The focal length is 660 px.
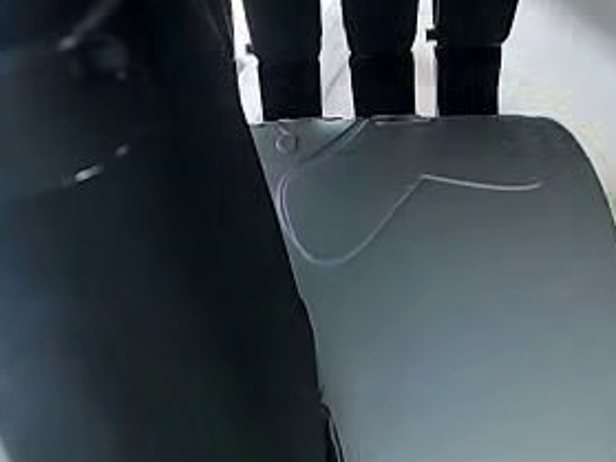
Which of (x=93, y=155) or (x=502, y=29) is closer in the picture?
(x=93, y=155)

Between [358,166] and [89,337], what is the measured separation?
5.2 centimetres

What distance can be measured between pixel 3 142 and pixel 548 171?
3.06 inches

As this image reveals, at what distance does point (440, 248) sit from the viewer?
0.100 meters

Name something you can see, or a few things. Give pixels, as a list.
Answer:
- cup [455,310]

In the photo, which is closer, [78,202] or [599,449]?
[78,202]

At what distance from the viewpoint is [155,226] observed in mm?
69

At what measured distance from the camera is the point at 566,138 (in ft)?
0.360

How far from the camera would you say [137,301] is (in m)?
0.071

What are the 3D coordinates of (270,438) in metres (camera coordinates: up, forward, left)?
(-0.024, 0.082, 0.004)

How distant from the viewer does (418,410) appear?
0.099 m

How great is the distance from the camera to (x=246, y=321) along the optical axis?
0.257 feet

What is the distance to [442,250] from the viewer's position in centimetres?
10.0

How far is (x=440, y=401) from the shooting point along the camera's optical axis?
0.327 feet

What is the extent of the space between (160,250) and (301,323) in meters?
0.026

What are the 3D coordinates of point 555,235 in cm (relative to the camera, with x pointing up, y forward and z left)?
(0.0, 10.0, -3.6)

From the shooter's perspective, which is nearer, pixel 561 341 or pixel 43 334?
pixel 43 334
